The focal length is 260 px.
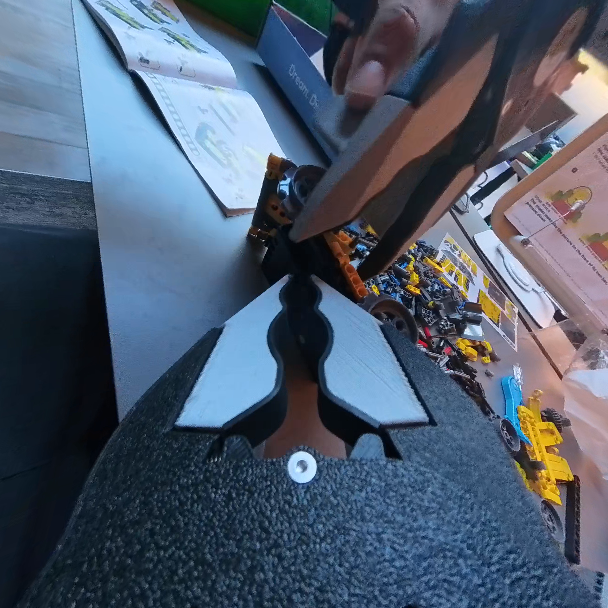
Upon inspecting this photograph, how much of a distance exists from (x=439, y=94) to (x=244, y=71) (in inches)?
15.69

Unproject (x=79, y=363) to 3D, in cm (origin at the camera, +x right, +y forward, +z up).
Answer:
(-17.7, 20.1, -4.7)

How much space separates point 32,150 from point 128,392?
1202mm

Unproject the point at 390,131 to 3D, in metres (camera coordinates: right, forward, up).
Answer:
(0.032, 0.094, 0.063)

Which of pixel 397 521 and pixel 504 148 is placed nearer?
pixel 397 521

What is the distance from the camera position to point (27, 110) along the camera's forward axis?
2.935 feet

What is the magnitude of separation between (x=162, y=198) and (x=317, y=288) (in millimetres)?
164

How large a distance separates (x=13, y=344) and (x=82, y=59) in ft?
0.83

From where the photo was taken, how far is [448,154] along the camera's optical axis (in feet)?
0.48

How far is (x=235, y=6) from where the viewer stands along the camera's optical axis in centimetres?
39.8

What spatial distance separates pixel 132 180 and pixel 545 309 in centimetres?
72.8

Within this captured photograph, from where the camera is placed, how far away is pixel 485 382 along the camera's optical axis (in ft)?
1.02

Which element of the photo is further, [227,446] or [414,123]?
[414,123]

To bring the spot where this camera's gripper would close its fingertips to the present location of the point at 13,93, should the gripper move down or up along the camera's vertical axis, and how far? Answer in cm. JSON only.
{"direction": "up", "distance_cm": 72.7}

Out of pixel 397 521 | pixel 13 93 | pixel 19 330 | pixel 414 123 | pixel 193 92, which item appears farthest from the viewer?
pixel 13 93

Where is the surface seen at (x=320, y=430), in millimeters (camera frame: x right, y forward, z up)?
(12, 180, -89)

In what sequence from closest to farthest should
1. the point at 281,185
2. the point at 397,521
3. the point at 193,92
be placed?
the point at 397,521 < the point at 281,185 < the point at 193,92

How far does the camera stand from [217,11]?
39.7 centimetres

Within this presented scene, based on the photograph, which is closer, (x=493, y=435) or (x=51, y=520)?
(x=493, y=435)

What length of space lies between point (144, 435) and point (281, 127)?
0.39m

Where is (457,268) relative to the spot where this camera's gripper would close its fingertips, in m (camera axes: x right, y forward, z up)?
(0.253, 0.268, 0.045)

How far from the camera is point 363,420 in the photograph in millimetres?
65

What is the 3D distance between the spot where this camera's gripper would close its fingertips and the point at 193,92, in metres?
0.26

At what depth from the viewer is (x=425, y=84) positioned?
0.288 ft

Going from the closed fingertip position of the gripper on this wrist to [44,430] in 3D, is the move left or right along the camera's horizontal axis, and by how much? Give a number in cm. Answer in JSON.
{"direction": "left", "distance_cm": 17.7}

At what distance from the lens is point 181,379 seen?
7.5 centimetres

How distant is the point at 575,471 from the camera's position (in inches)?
12.37
